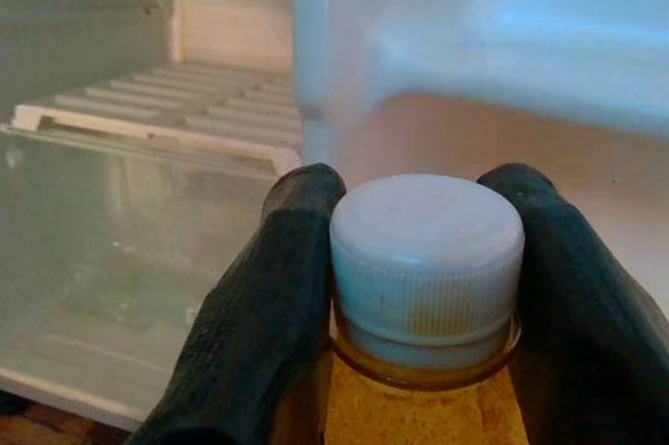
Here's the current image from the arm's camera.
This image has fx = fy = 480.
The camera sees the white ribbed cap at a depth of seven centimetres.
